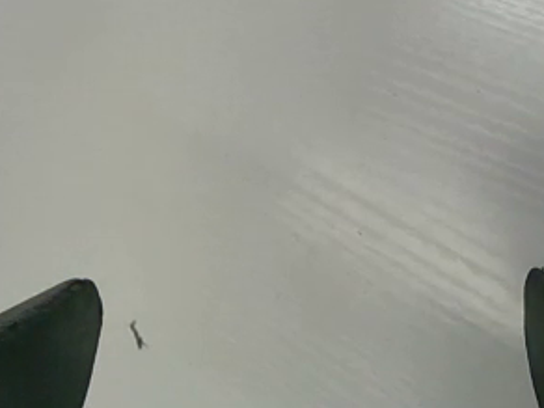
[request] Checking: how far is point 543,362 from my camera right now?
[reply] 13.4 centimetres.
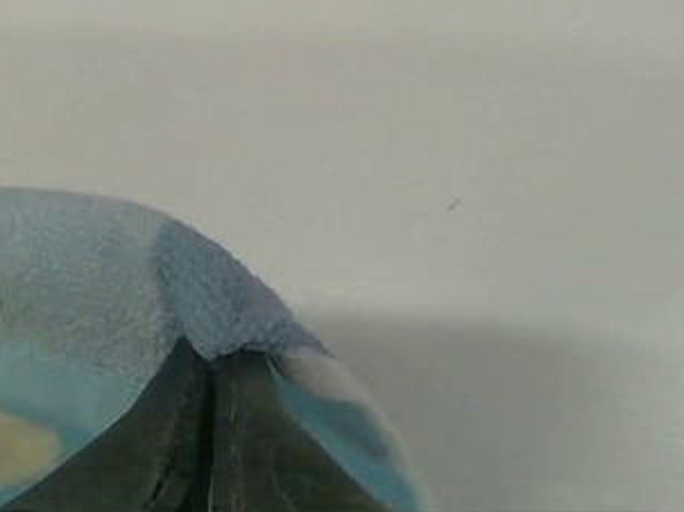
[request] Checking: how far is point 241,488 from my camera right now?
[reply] 8.2 centimetres.
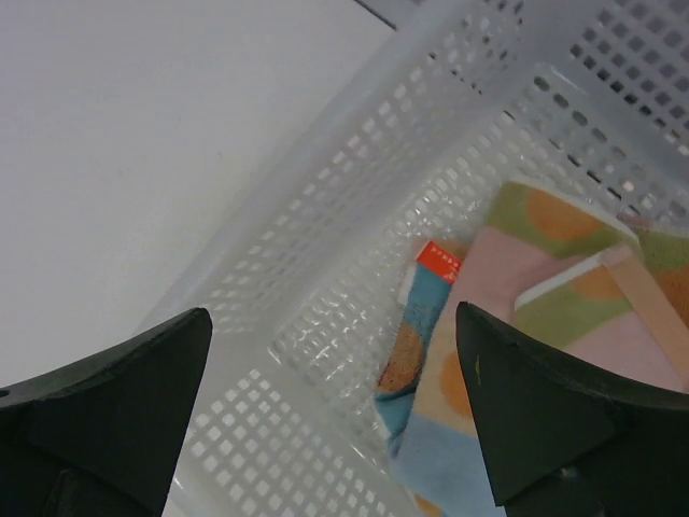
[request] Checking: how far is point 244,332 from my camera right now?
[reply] 28.2 centimetres.
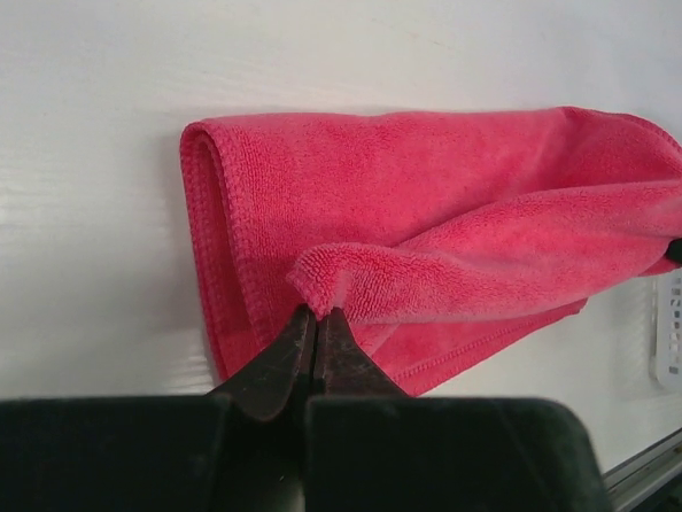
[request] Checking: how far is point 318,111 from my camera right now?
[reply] 21.6 centimetres.
